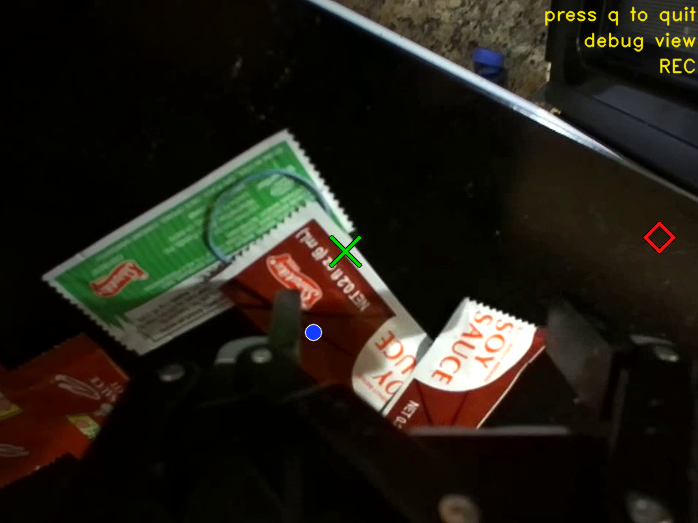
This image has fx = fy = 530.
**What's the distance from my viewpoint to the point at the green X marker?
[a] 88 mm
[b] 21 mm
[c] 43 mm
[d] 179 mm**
d

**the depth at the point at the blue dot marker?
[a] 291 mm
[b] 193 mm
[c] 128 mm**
b

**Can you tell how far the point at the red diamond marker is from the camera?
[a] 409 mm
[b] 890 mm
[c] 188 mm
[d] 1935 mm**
c

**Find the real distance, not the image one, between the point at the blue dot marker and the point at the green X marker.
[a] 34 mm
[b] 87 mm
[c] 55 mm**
a

